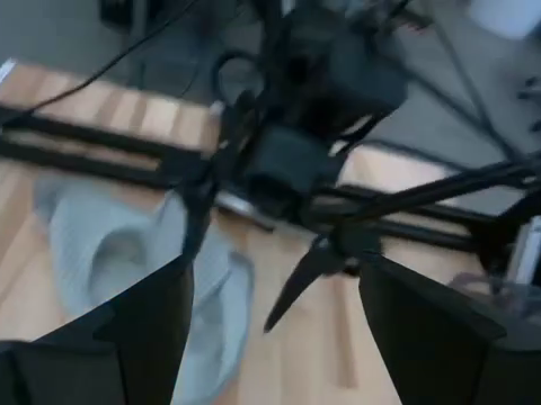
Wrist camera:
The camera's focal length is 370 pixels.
| larger camera distance the spot at (x=162, y=70) or the spot at (x=532, y=258) | The spot at (x=162, y=70). |
| the spot at (x=189, y=142) depth value | 554 mm. |
| line length the spot at (x=342, y=367) to the spot at (x=511, y=20) | 4237 mm. |
| measured distance the spot at (x=162, y=70) to the spot at (x=189, y=142) | 1520 mm. |
| range to the spot at (x=249, y=254) | 464 mm. |
| depth reading for the spot at (x=511, y=20) | 3557 mm. |
| the spot at (x=342, y=367) depth from viewpoint | 407 mm. |
